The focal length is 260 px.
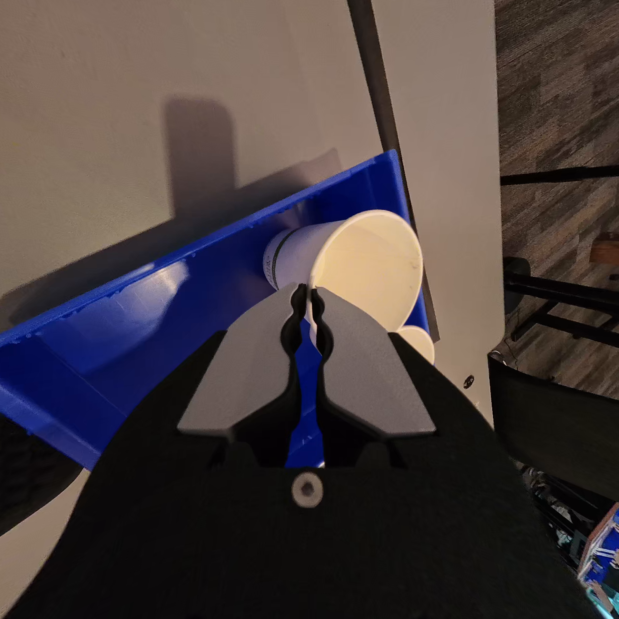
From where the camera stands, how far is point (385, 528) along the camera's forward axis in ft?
0.144

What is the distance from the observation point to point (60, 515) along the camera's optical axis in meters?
0.250

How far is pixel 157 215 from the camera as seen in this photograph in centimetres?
20.8

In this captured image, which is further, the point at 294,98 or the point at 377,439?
the point at 294,98

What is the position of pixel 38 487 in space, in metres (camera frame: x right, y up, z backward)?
(-0.226, -0.149, -0.217)

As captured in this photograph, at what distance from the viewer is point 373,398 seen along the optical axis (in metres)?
0.071

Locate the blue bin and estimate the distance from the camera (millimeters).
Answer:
(140,321), 225 millimeters

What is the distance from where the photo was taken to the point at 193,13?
0.589ft

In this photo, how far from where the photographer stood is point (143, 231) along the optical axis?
20.7 centimetres

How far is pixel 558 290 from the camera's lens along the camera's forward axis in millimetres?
580

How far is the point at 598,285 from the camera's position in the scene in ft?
7.850

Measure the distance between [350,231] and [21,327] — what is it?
0.180 meters

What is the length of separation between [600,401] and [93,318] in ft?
3.342

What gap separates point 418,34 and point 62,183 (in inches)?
13.20

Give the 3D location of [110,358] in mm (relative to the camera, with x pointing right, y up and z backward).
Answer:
(-171, -42, -224)

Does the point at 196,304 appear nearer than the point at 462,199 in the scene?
Yes

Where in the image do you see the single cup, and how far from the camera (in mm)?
[361,268], 189 mm

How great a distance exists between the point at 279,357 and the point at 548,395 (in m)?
0.954
